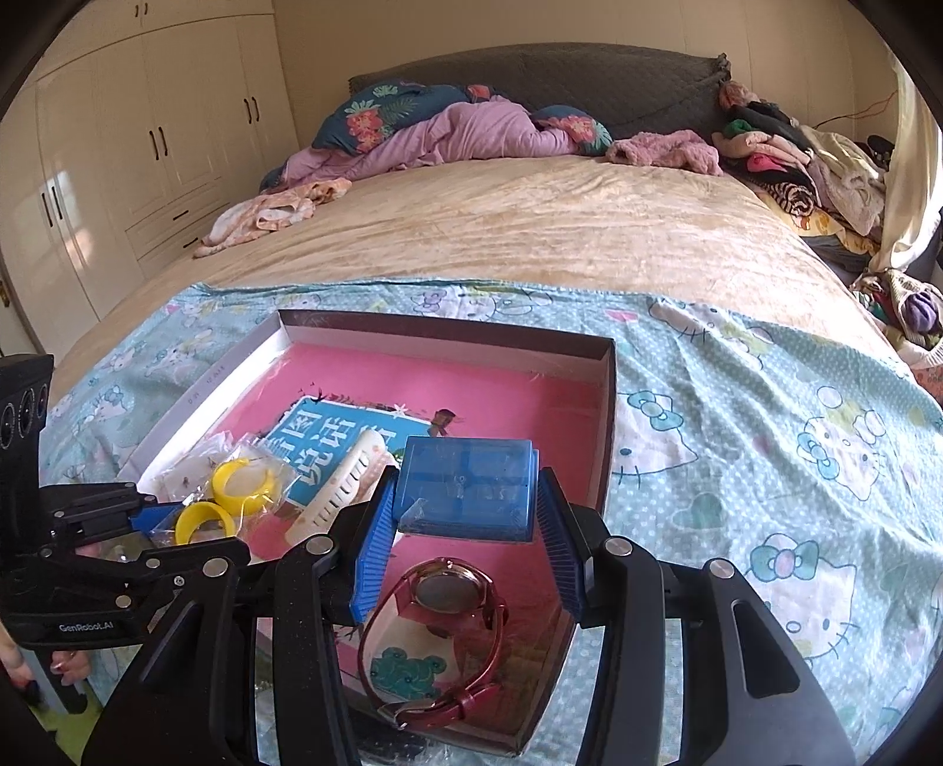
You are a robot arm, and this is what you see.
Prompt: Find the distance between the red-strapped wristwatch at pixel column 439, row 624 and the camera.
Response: The distance between the lens and the red-strapped wristwatch at pixel column 439, row 624 is 13.6 centimetres.

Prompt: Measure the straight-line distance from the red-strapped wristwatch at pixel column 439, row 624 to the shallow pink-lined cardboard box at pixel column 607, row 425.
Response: As the crow flies, the red-strapped wristwatch at pixel column 439, row 624 to the shallow pink-lined cardboard box at pixel column 607, row 425 is 12.6 centimetres.

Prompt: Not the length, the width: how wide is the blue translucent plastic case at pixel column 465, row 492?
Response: The blue translucent plastic case at pixel column 465, row 492 measures 4.2 centimetres across.

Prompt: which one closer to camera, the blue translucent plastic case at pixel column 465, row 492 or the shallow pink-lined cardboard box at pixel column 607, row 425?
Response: In the depth comparison of the blue translucent plastic case at pixel column 465, row 492 and the shallow pink-lined cardboard box at pixel column 607, row 425, the closer one is the blue translucent plastic case.

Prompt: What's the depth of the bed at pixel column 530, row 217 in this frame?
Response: The estimated depth of the bed at pixel column 530, row 217 from the camera is 53.7 centimetres.

